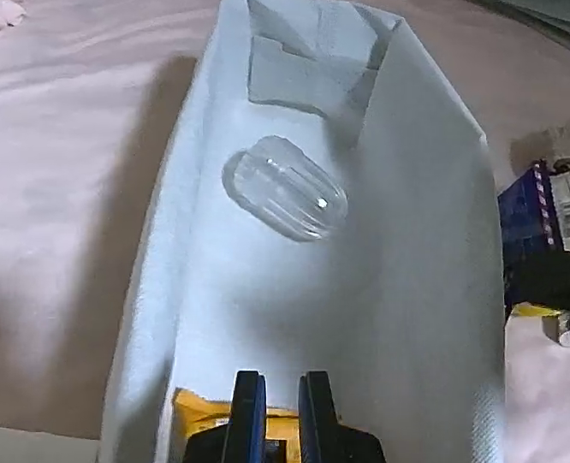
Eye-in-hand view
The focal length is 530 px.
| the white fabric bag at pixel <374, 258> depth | 30 cm. |
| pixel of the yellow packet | <203, 408> |
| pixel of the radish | No radish in view. |
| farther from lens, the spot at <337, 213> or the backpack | Not visible. |
